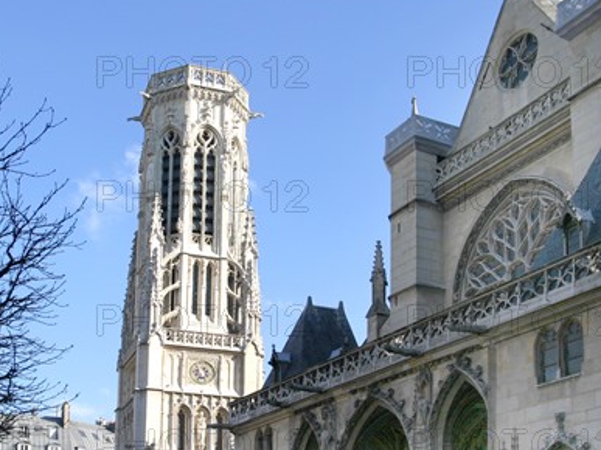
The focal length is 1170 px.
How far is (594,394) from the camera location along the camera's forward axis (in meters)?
17.2

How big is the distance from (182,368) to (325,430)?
27044mm

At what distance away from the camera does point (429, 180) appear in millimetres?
29264

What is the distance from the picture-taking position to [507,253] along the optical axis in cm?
2615

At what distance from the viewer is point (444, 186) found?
94.7ft

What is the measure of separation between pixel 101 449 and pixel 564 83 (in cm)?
5903

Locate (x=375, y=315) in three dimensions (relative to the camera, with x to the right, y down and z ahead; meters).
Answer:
(1.87, 2.29, 29.54)

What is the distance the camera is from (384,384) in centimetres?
2353

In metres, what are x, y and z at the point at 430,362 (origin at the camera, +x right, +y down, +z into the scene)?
(2.42, 2.56, 21.85)

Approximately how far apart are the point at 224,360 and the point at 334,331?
18101 mm

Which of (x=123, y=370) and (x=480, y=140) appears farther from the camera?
(x=123, y=370)

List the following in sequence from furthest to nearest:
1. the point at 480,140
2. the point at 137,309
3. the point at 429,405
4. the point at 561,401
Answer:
the point at 137,309 > the point at 480,140 > the point at 429,405 > the point at 561,401

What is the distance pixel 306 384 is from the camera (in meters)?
26.6

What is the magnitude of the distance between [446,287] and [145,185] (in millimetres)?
31054

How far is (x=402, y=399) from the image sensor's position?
2276 centimetres

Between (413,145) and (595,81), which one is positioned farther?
(413,145)

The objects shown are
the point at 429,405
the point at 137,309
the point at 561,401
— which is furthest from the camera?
the point at 137,309

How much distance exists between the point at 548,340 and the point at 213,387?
115ft

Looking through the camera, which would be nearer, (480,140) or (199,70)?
(480,140)

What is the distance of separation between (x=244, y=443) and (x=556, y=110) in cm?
1203

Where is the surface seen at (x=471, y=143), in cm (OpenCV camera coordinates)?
(406, -194, 2804)

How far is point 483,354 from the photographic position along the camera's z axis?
796 inches

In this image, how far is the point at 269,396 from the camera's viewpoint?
28589 mm
